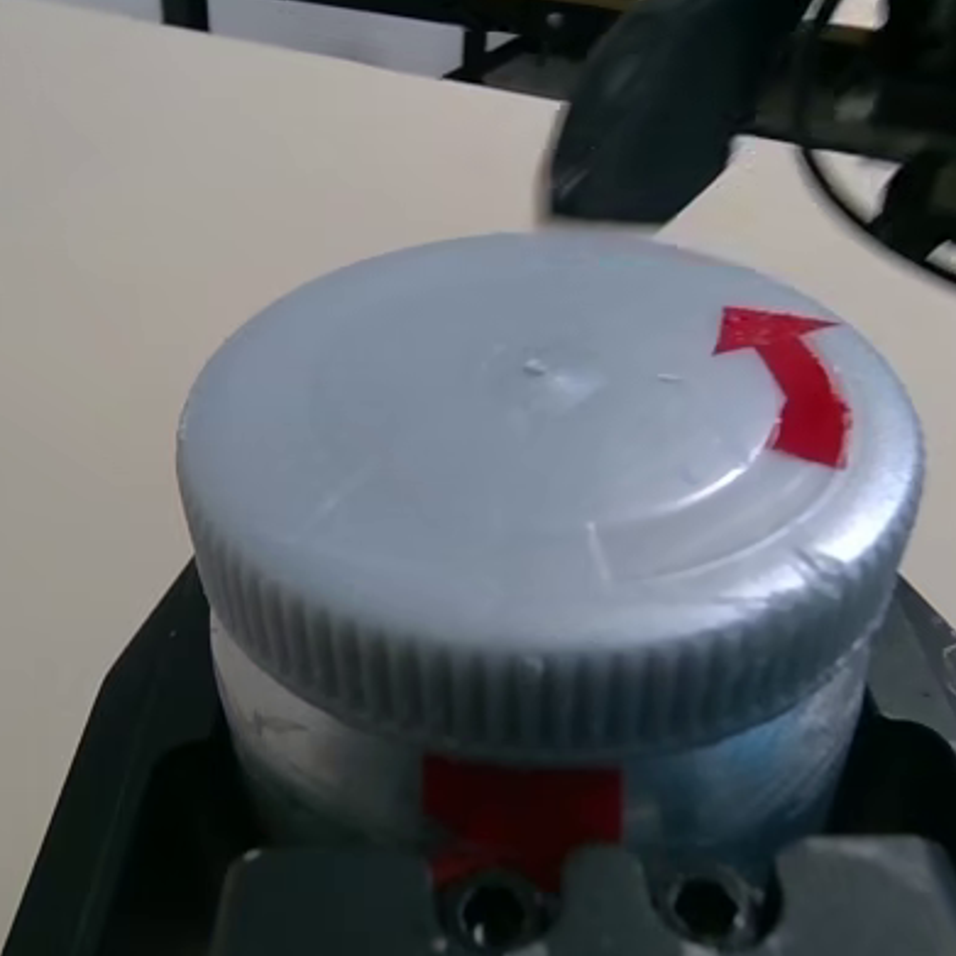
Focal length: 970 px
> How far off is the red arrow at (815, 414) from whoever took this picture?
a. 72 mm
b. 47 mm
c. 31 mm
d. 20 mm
a.
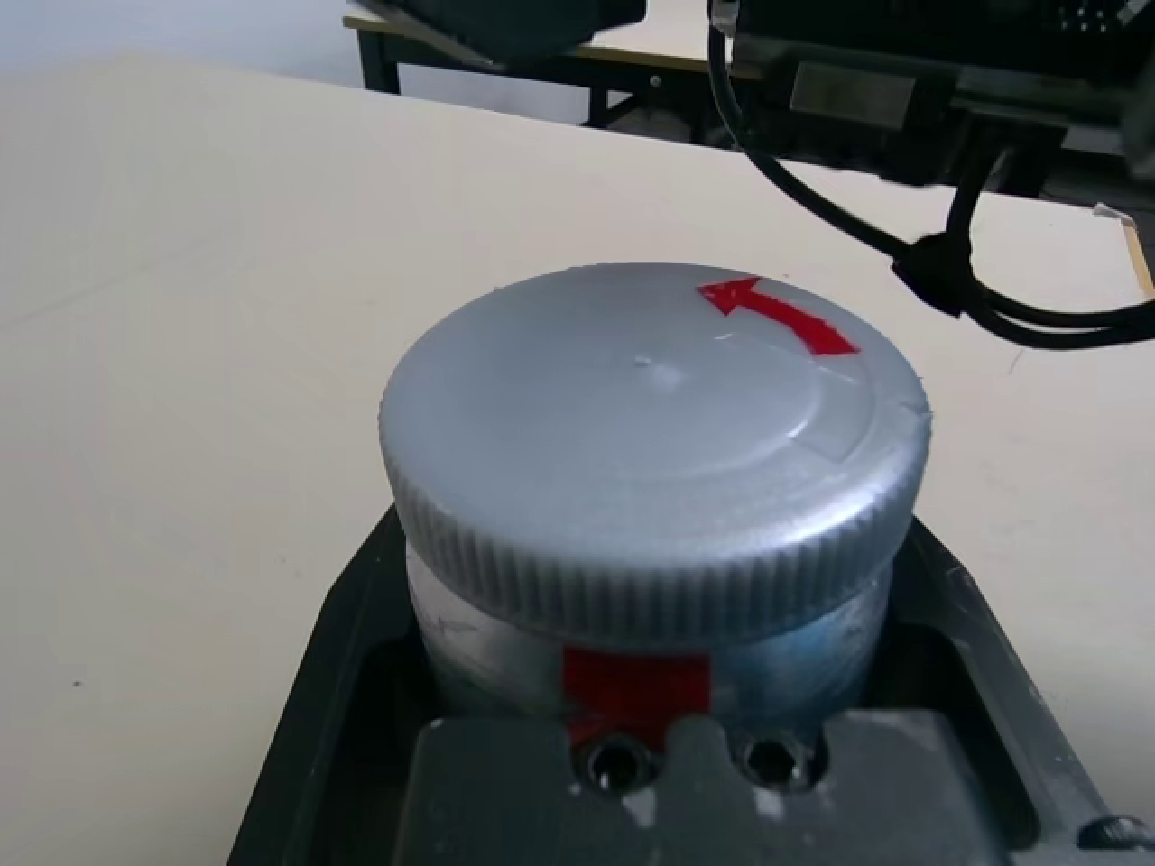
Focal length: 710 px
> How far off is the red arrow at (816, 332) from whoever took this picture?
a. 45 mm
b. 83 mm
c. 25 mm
b.
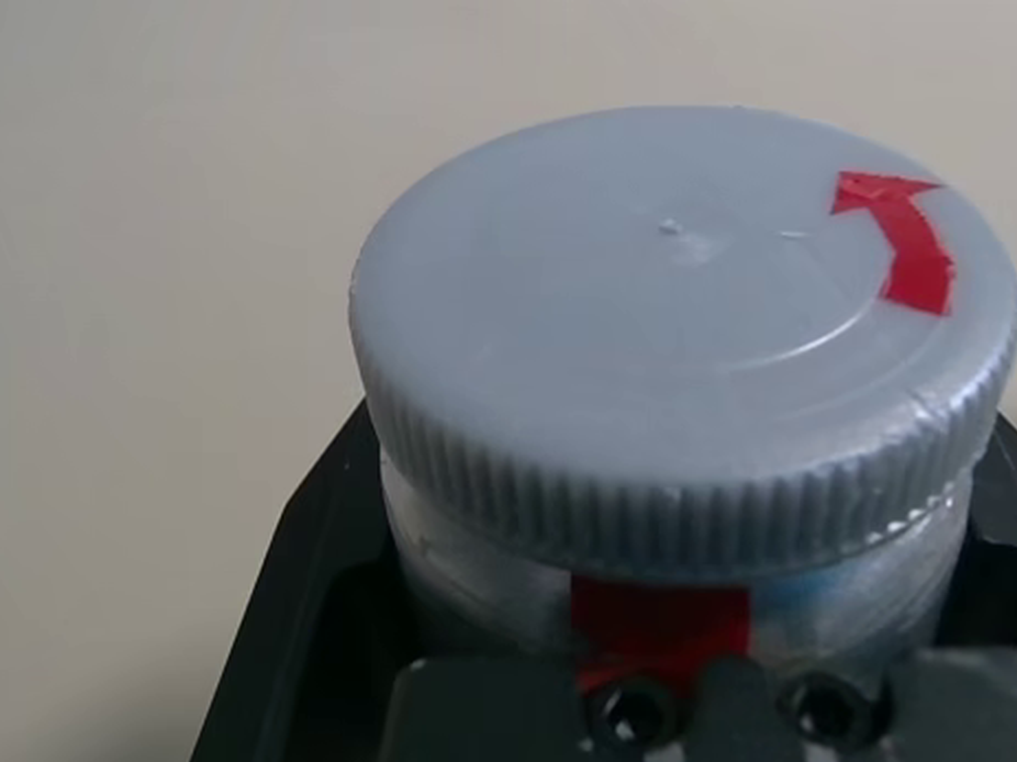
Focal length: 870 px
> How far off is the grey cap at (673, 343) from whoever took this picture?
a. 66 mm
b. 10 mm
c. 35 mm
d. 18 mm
a.
